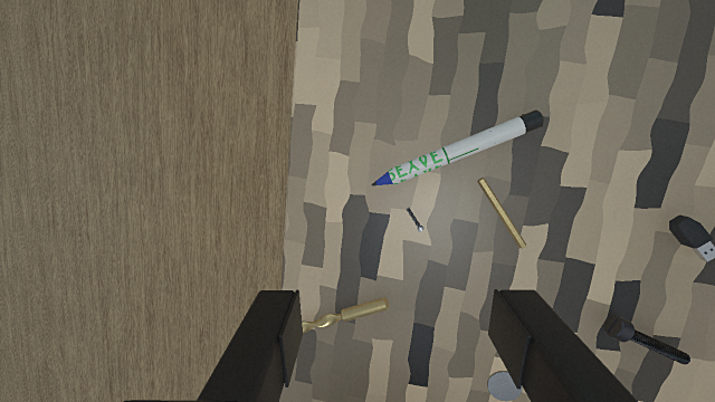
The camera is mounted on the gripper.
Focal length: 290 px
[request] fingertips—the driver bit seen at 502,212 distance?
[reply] roughly 13.3 cm
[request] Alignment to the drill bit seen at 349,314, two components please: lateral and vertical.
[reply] Shift 2.3 cm to the left and 8.3 cm down.
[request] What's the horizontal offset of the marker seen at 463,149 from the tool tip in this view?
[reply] 5.3 cm to the right, roughly.
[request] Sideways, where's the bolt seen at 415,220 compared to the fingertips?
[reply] Approximately 2.6 cm to the right.
